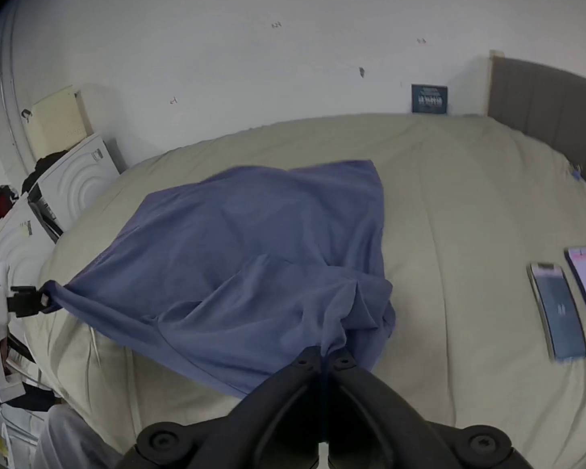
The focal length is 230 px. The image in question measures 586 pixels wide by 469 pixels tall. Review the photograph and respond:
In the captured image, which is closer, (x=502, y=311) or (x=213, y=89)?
(x=502, y=311)

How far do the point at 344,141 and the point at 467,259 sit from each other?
17.11 inches

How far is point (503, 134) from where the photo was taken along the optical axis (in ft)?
1.408

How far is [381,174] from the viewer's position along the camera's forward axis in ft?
1.274

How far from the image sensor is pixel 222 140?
0.878m

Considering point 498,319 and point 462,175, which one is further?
point 462,175

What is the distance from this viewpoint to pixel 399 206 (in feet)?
1.025

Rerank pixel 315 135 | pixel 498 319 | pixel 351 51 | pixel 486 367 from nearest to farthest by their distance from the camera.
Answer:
pixel 486 367 < pixel 498 319 < pixel 315 135 < pixel 351 51

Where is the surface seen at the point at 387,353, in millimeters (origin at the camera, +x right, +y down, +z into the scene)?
(83, 107, 176)

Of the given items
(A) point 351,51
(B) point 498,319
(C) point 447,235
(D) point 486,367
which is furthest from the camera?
(A) point 351,51

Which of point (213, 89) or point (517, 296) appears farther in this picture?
point (213, 89)

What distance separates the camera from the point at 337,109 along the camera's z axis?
992 millimetres

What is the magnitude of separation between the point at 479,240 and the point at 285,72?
1059 millimetres

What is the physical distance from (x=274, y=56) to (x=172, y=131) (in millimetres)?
706

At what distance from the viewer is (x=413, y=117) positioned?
2.104 ft

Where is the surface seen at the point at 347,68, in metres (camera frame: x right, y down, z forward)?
(0.211, -0.760, 0.851)

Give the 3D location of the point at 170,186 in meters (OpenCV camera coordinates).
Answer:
(-0.357, -0.141, 0.604)

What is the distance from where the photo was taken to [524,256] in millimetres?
190

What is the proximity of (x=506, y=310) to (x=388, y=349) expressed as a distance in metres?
0.144

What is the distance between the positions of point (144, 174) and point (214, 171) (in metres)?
0.532

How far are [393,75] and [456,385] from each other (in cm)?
115.2

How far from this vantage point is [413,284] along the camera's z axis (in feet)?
0.713

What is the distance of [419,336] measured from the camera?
0.580 ft
